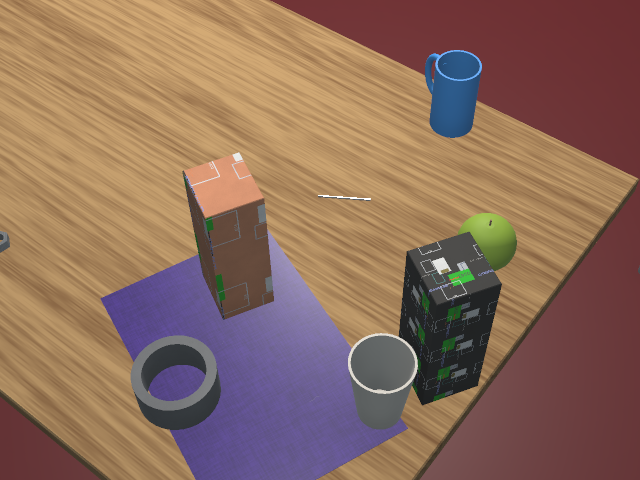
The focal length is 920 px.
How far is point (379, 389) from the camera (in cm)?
110.5
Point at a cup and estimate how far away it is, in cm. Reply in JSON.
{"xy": [381, 373], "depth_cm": 108.2}
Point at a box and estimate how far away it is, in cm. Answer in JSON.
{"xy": [230, 234], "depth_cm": 105.4}
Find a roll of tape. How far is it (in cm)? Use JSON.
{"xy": [168, 358], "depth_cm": 111.9}
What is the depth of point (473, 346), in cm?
102.8
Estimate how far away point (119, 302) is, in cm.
119.5
